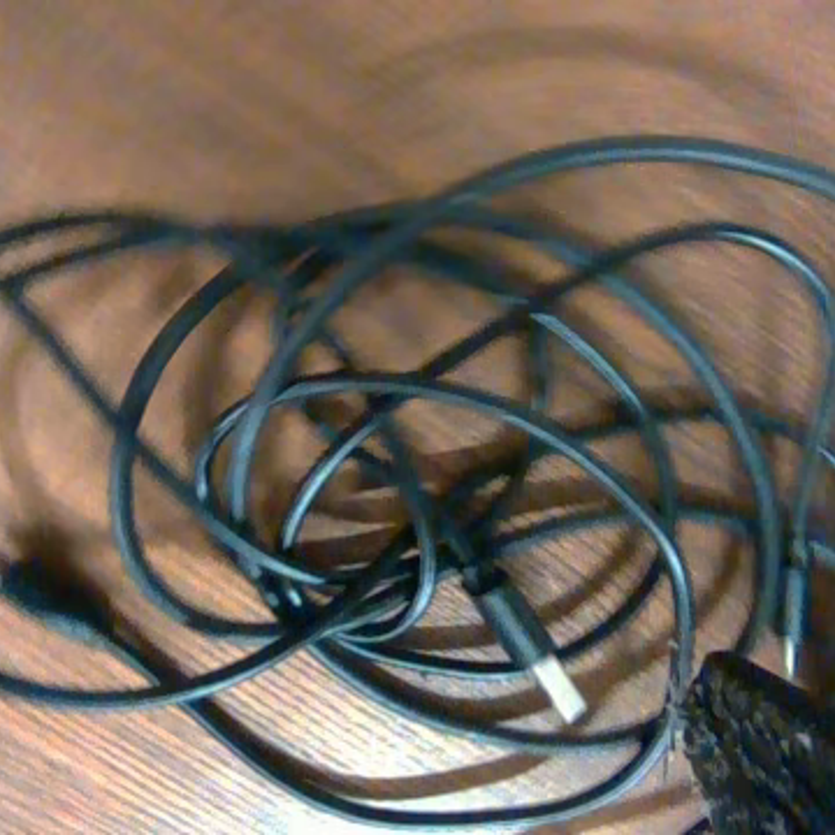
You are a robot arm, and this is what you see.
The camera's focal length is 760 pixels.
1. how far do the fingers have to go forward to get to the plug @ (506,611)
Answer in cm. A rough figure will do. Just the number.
4
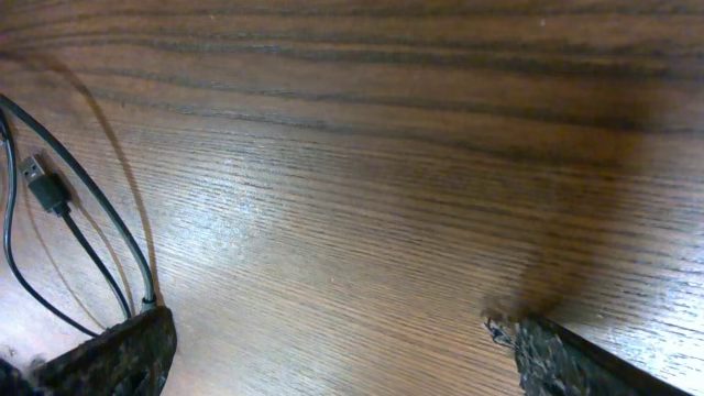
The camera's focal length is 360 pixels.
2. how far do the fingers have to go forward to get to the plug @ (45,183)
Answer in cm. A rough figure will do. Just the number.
11
